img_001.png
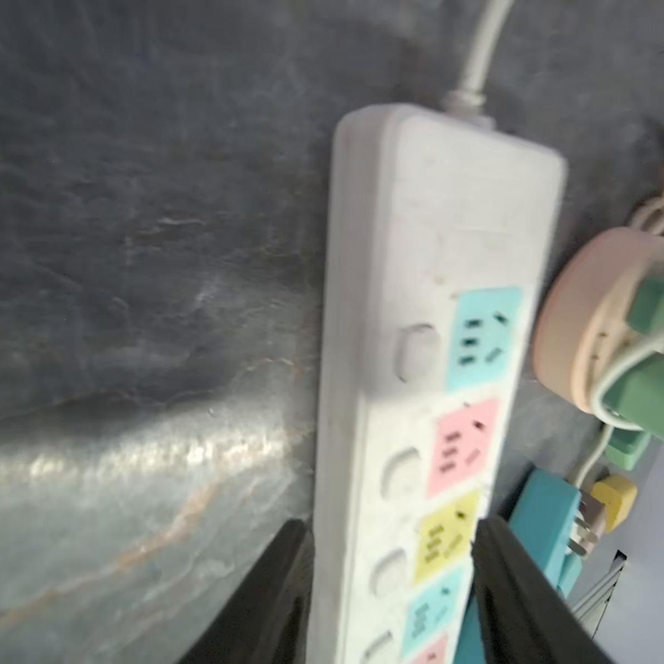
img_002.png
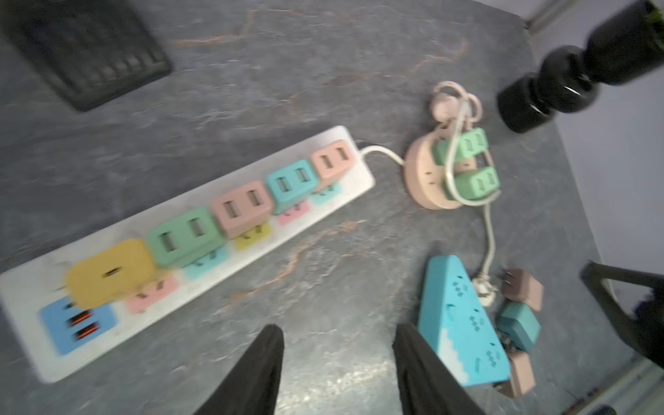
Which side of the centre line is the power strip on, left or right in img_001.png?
right
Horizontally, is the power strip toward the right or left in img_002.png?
left
